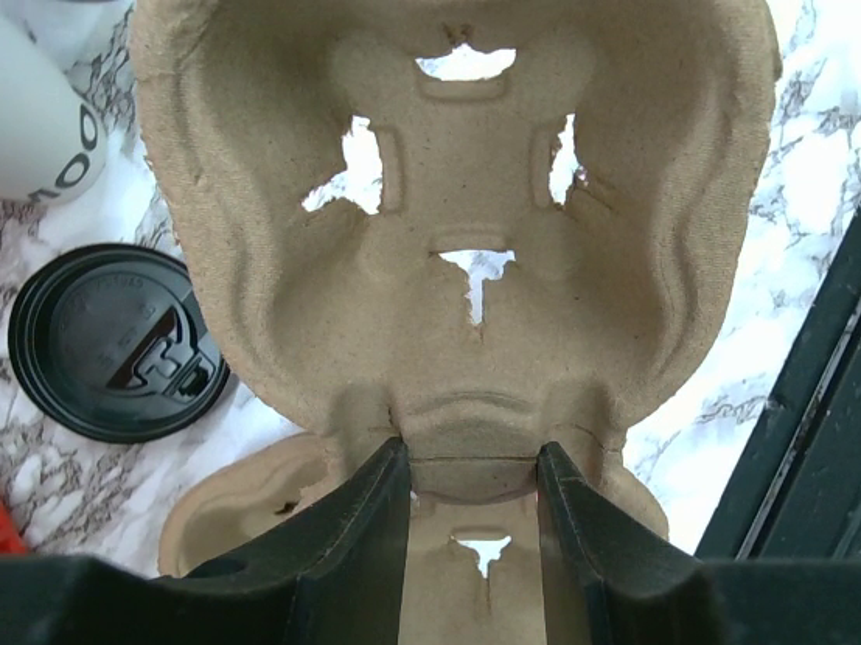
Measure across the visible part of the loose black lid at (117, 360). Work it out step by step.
True size ≈ 9.0 cm
Endpoints: (71, 253), (150, 438)
Size in the image = √((150 - 71)² + (438 - 253)²) = 201 px
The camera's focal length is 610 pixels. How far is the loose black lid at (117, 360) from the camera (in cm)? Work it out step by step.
Depth = focal length · true size / size in the image = 610 · 9.0 / 201 = 27.3 cm
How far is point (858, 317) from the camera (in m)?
0.352
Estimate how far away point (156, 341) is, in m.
0.290
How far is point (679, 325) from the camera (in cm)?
12.2
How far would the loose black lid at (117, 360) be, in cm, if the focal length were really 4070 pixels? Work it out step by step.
Depth = focal length · true size / size in the image = 4070 · 9.0 / 201 = 182.2 cm
